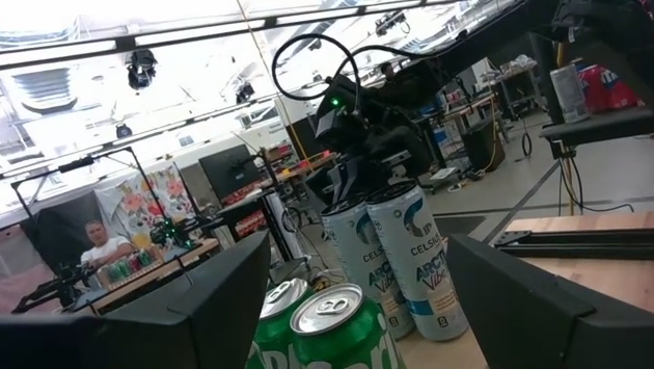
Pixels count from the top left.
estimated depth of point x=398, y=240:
11.6 inches.
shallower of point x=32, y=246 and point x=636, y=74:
Point x=636, y=74.
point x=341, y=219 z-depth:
13.3 inches.
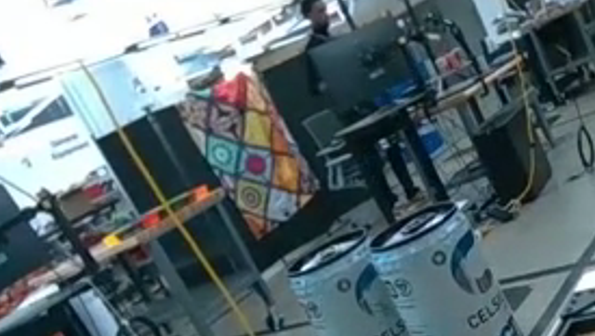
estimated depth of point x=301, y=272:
15.9 inches.
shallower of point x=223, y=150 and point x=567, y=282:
Point x=567, y=282.
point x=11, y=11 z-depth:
199.5 inches.
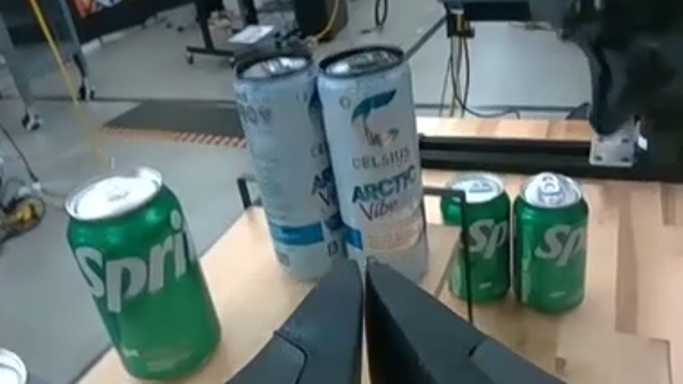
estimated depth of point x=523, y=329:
21.8 inches.
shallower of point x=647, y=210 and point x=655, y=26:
Point x=655, y=26.
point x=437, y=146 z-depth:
34.7 inches.
